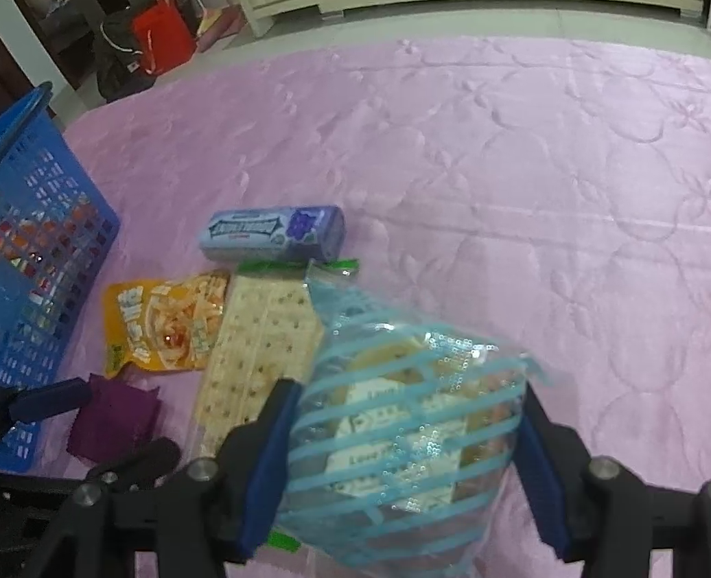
> Point (88, 52) — depth?
1: 23.8 inches 2: 11.5 inches 3: 102.7 inches 4: 49.5 inches
3: 102.7 inches
> Estimate the distance from the camera to point (66, 366).
1: 4.3 inches 2: 9.3 inches
2: 9.3 inches
> whats closer to the camera point (257, 5) or point (451, 455)
1: point (451, 455) 2: point (257, 5)
1: point (451, 455)
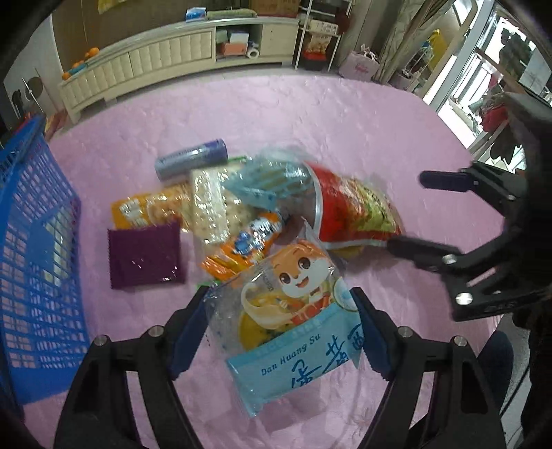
> Point (195, 235) — depth?
1: 4.0 inches 2: 1.8 inches 3: 2.7 inches 4: 6.0 inches
4: 6.0 inches
> Estimate the distance from the camera to point (338, 394).
1: 4.9 inches 2: 1.7 inches 3: 2.9 inches
1: 4.9 inches
> whats closer to the camera point (351, 365) or point (397, 269)
1: point (351, 365) 2: point (397, 269)
1: point (351, 365)
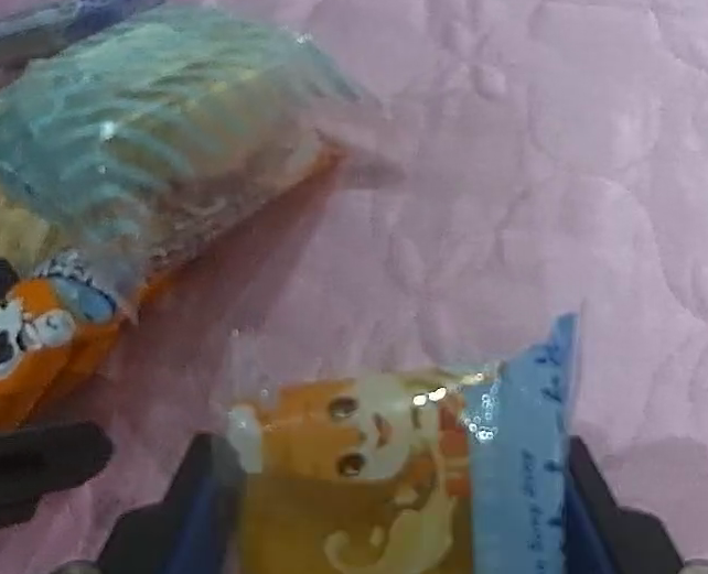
> Point (614, 408) — depth?
1: 8.1 inches 2: 5.5 inches
2: 5.5 inches
> Estimate the distance from the camera to point (482, 95).
1: 14.8 inches 2: 7.2 inches
2: 7.2 inches
> whats closer to the camera point (618, 329) or point (376, 520)
1: point (376, 520) 2: point (618, 329)
1: point (376, 520)
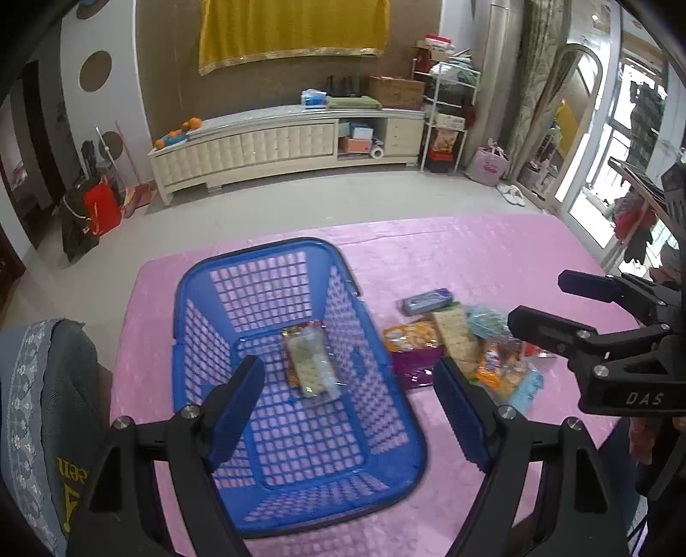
> Point (130, 258) — depth?
1: 20.5 inches 2: 39.7 inches 3: 10.5 inches 4: 77.1 inches
2: 39.7 inches
> Estimate the distance from the camera to point (233, 200).
1: 26.6 inches 2: 13.8 inches 3: 51.0 inches 4: 7.2 inches
3: 51.0 inches
> whats closer to the camera point (132, 350) or point (493, 230)
1: point (493, 230) 2: point (132, 350)
2: point (132, 350)
